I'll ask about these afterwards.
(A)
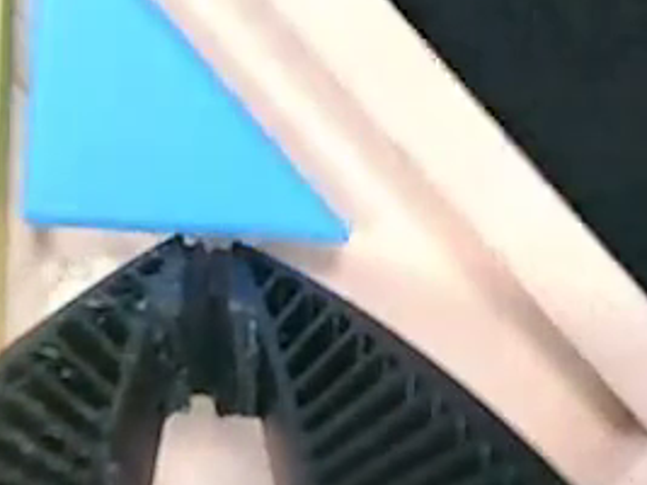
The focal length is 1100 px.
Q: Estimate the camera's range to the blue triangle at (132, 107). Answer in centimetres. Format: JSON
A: {"result_cm": 11.6}
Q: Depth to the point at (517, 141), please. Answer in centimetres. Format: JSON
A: {"result_cm": 12.5}
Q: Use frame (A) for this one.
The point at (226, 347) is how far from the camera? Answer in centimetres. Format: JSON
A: {"result_cm": 11.7}
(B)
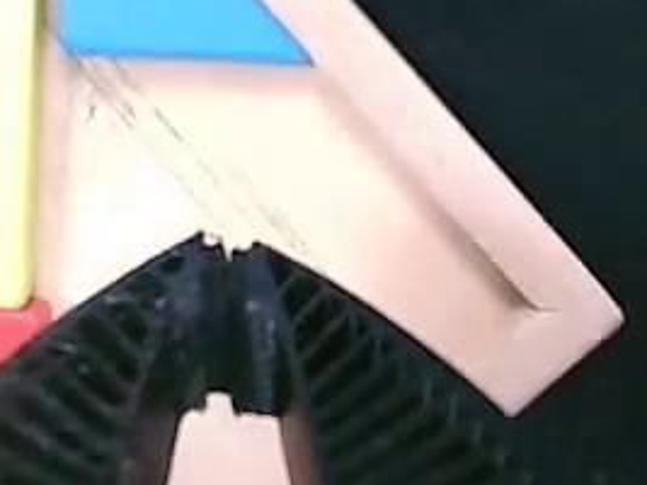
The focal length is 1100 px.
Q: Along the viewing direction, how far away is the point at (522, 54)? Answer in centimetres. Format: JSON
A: {"result_cm": 16.2}
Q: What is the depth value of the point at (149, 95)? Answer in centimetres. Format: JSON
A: {"result_cm": 15.7}
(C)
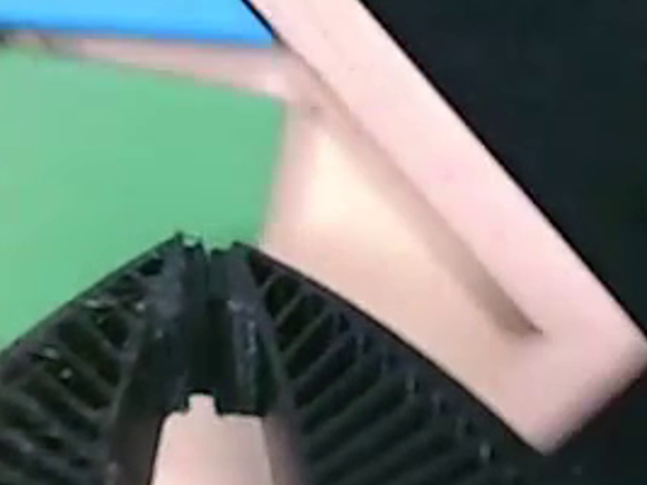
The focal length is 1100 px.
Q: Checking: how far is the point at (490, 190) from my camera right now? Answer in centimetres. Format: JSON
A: {"result_cm": 13.8}
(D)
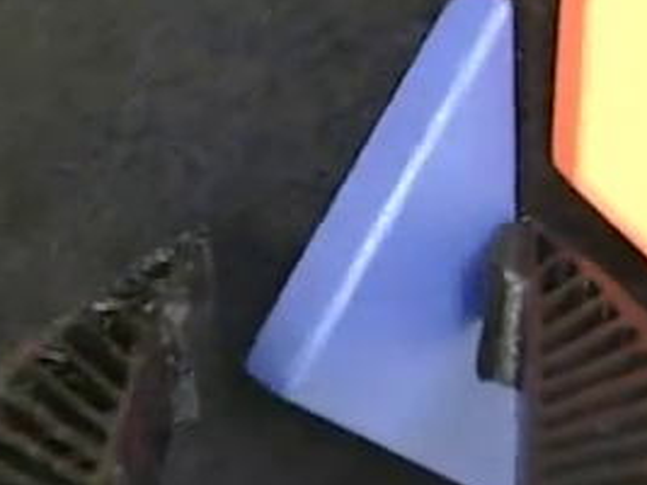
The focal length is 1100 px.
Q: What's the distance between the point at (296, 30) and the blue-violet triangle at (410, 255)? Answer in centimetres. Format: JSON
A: {"result_cm": 2.8}
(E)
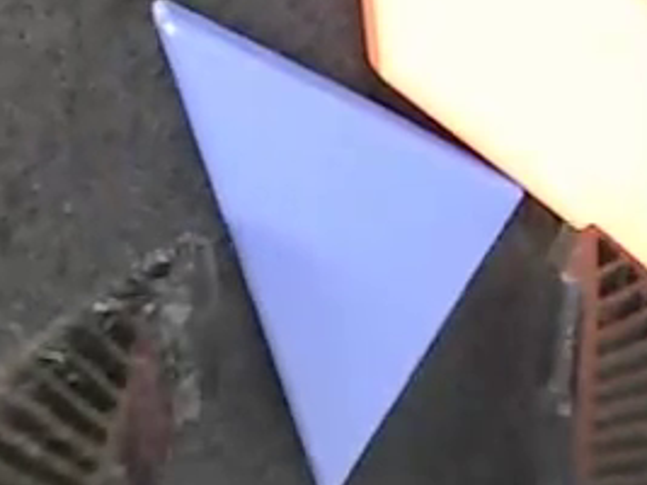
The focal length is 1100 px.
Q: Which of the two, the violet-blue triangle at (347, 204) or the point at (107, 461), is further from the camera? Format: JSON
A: {"result": "violet-blue triangle at (347, 204)"}
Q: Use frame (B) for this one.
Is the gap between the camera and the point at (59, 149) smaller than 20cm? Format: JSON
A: {"result": true}
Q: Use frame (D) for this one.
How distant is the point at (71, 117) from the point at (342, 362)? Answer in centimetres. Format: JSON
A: {"result_cm": 4.0}
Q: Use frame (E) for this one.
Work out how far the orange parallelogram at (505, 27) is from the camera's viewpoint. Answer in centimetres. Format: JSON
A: {"result_cm": 12.5}
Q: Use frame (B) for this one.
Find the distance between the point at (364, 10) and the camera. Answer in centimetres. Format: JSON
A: {"result_cm": 15.8}
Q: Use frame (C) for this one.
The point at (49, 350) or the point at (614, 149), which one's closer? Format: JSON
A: {"result": "point at (49, 350)"}
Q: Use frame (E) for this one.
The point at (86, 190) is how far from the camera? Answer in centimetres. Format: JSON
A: {"result_cm": 12.9}
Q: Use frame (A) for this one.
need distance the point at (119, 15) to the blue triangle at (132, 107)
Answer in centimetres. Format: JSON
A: {"result_cm": 1.0}
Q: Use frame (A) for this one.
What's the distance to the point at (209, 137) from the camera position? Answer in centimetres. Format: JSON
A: {"result_cm": 11.7}
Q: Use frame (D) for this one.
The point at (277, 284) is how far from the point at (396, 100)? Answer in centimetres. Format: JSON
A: {"result_cm": 2.6}
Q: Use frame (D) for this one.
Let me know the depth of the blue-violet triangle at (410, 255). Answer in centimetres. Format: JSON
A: {"result_cm": 12.1}
